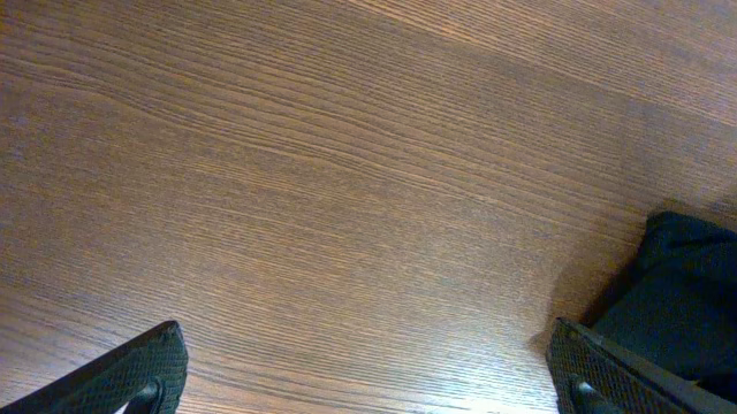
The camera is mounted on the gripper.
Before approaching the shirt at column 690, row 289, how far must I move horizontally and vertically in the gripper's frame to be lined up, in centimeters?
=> In the end effector's frame, pointing the fingers straight at the shirt at column 690, row 289 calls for a shift of 24 centimeters right and 10 centimeters down.
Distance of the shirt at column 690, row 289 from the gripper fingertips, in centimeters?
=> Measured at the fingertips, my distance to the shirt at column 690, row 289 is 30 centimeters.
